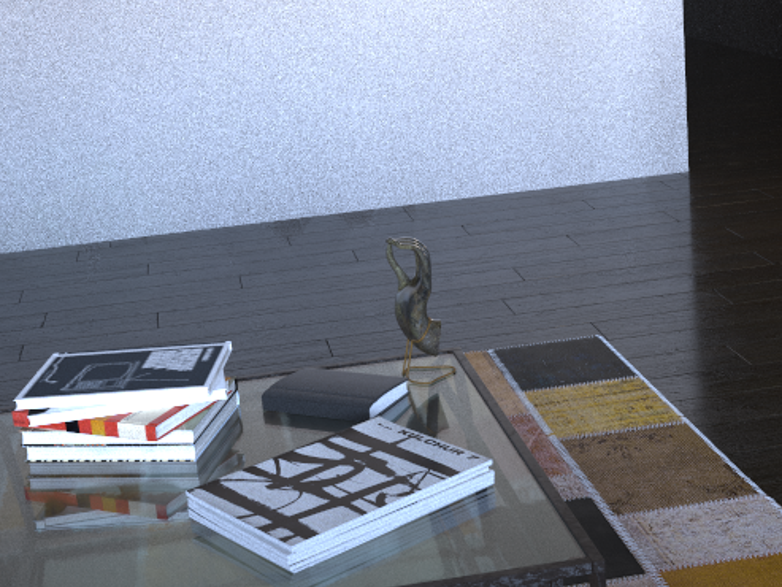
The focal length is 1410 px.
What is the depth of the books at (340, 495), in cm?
171.6
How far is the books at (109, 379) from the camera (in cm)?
198.3
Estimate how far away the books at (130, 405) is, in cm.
198.7
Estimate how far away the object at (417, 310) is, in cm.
210.6
